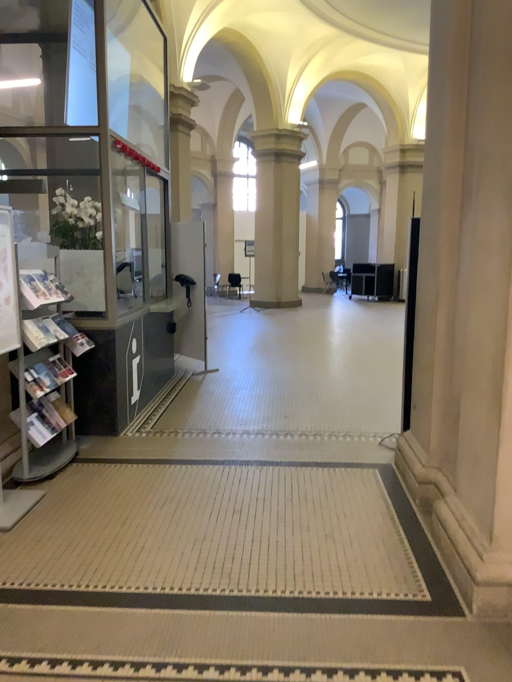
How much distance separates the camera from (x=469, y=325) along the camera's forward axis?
271 centimetres

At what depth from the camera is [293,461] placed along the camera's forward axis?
166 inches

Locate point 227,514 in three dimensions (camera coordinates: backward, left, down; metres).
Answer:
(-3.38, 0.17, 1.09)

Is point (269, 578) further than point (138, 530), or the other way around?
point (138, 530)

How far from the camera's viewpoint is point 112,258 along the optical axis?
466 centimetres

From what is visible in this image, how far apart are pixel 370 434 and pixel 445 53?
288cm

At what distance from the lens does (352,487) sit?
3.75 m

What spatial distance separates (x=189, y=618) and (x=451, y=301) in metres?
1.99

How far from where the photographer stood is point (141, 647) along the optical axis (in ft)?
7.32

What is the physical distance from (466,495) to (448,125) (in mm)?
2011

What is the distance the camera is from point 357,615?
2.42 metres

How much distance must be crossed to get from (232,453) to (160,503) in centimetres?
97

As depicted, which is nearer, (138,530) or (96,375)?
(138,530)

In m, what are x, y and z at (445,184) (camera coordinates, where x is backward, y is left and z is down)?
(-3.15, -1.07, -0.84)

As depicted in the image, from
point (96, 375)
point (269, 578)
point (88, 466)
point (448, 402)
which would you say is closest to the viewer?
point (269, 578)

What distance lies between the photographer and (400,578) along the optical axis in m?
2.70

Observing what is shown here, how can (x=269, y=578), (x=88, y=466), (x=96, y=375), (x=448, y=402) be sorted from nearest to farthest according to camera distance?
(x=269, y=578) < (x=448, y=402) < (x=88, y=466) < (x=96, y=375)

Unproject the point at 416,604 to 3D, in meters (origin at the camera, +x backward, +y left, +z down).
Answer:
(-2.50, -0.72, 1.21)

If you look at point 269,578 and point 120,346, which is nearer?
point 269,578

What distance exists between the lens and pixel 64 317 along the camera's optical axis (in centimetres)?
454

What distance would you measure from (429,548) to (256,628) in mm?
1109

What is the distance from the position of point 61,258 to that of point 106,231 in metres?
0.46

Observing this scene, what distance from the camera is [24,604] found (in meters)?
2.48
